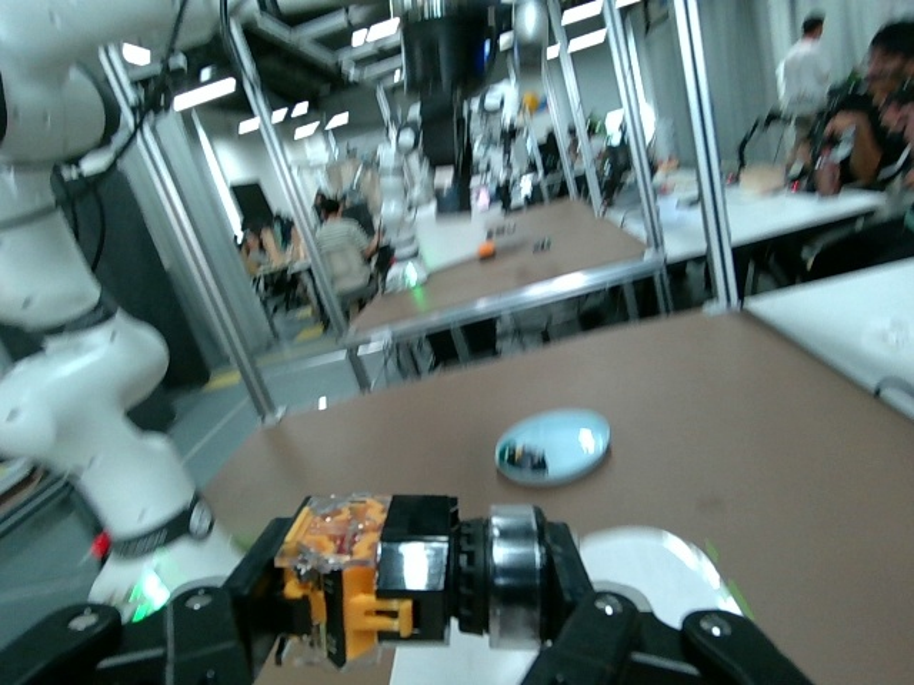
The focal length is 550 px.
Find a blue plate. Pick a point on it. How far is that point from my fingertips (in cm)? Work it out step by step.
Where the fingertips would meet: pixel (424, 545), depth ≈ 16.4 cm
Blue plate: pixel (553, 448), depth ≈ 87.9 cm
Forward = object depth − fingertip depth = 87.9 − 16.4 = 71.5 cm
Right of the fingertips ≈ 15.9 cm
Down from the fingertips ≈ 10.6 cm
Straight-line distance = √(forward² + right² + down²) = √(71.5² + 15.9² + 10.6²) = 74.0 cm
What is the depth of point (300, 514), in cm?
15.1
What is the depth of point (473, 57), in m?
0.392
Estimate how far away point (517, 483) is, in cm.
84.0
